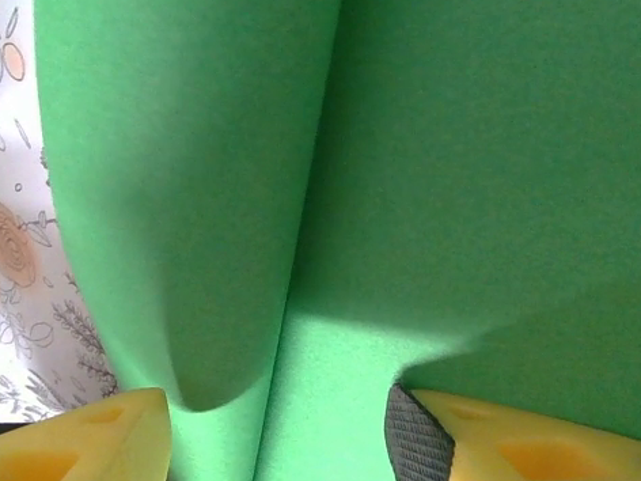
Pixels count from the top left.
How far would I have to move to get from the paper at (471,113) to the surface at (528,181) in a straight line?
11 mm

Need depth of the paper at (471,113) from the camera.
68 mm

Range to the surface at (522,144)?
66 mm

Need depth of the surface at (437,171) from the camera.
74 mm

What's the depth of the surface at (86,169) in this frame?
74 mm

